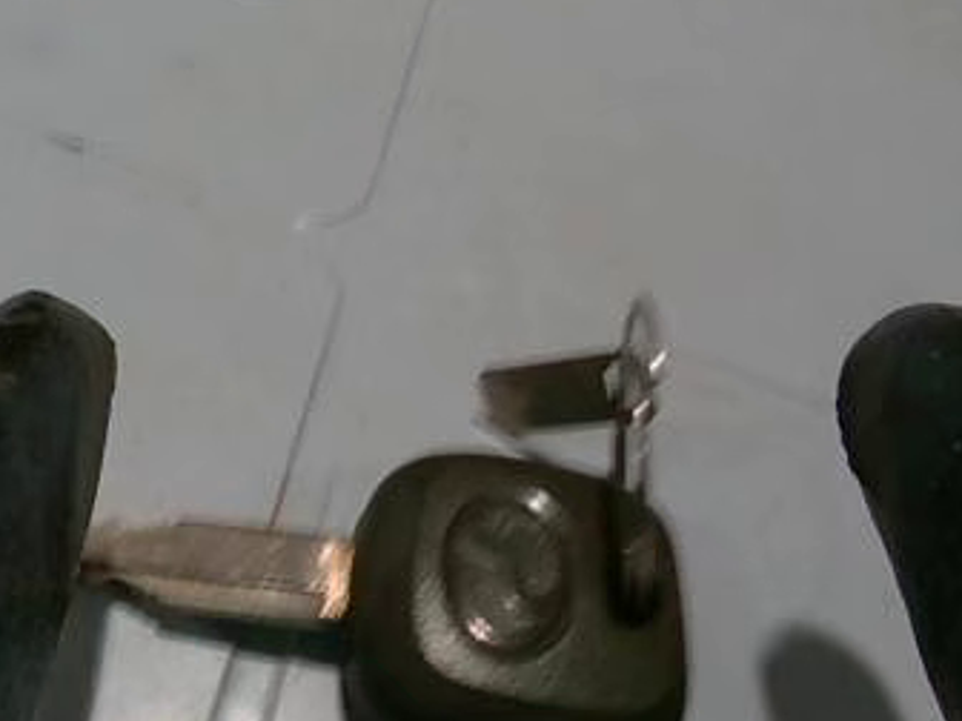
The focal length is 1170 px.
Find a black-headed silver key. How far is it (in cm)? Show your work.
Position in the image: (502, 653)
Edges: (178, 615), (679, 615)
Size in pixels = 679 - 178 = 501 px
Physical size ~ 5.1 cm
Depth = focal length * physical size / size in pixels = 1170 * 5.1 / 501 = 11.9 cm
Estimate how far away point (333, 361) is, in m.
0.149
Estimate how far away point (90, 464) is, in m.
0.097
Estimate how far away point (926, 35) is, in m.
0.237
